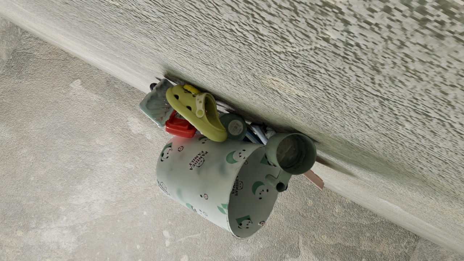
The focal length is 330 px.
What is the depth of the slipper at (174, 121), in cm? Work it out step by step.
Opposite edges: (185, 84), (185, 137)
Real size parallel to the image plane ≈ 17.9 cm
Size in pixels = 137 − 84 = 53 px
Distance from the camera = focal length × real size ÷ size in pixels = 330 × 17.9 ÷ 53 = 111.5 cm
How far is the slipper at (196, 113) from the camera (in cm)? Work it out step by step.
Opposite edges: (168, 88), (226, 139)
Real size parallel to the image plane ≈ 18.1 cm
Size in pixels = √((226 − 168)² + (139 − 88)²) = 77 px
Distance from the camera = focal length × real size ÷ size in pixels = 330 × 18.1 ÷ 77 = 77.6 cm
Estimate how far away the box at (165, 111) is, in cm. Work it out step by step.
Opposite edges: (160, 80), (191, 137)
Real size parallel to the image plane ≈ 16.9 cm
Size in pixels = √((191 − 160)² + (137 − 80)²) = 65 px
Distance from the camera = focal length × real size ÷ size in pixels = 330 × 16.9 ÷ 65 = 85.8 cm
